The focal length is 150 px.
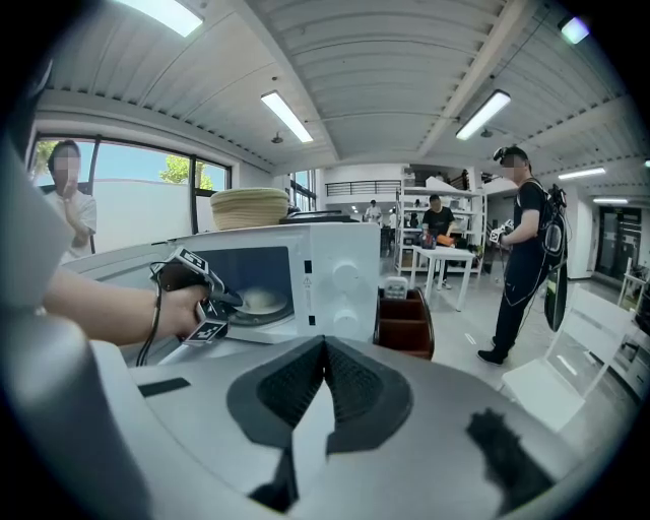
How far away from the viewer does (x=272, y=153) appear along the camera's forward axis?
10.009ft

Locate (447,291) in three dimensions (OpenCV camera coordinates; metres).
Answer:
(1.935, 0.487, 2.088)

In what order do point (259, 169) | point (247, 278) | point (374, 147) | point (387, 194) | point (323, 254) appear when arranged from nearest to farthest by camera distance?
1. point (323, 254)
2. point (247, 278)
3. point (374, 147)
4. point (259, 169)
5. point (387, 194)

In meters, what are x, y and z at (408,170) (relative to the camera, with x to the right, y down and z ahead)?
(1.684, -1.915, 2.688)

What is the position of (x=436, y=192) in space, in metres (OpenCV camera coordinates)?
(2.265, -1.456, 2.648)

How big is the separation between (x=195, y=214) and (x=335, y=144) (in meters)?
3.014

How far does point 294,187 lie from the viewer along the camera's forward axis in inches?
170.65

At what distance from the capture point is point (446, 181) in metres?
3.243

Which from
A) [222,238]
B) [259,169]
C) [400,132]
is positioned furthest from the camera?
[259,169]

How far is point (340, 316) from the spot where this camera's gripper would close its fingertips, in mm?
115

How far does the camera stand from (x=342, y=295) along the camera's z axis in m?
0.217

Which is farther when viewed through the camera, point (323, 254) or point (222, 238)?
point (222, 238)

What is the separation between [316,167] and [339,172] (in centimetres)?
93.3

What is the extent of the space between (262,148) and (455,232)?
4.509 m

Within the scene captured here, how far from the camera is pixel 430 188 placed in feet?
8.651

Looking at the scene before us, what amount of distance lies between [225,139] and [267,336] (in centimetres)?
359.6

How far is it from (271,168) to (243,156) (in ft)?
3.418

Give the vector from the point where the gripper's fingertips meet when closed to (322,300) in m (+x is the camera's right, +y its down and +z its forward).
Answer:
(-0.001, 0.004, 0.118)

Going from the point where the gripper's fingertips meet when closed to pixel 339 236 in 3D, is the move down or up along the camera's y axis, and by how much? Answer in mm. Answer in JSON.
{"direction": "up", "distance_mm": 87}

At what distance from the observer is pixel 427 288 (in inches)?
63.36

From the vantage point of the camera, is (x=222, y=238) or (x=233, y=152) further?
(x=233, y=152)

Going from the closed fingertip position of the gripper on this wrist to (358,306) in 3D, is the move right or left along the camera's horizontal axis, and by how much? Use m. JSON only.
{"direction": "right", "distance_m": 0.051}

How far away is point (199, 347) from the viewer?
0.265m

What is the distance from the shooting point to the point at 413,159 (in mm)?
2795

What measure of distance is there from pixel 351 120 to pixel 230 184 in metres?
2.751

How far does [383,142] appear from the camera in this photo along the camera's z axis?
8.433 feet

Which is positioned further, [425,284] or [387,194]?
[387,194]
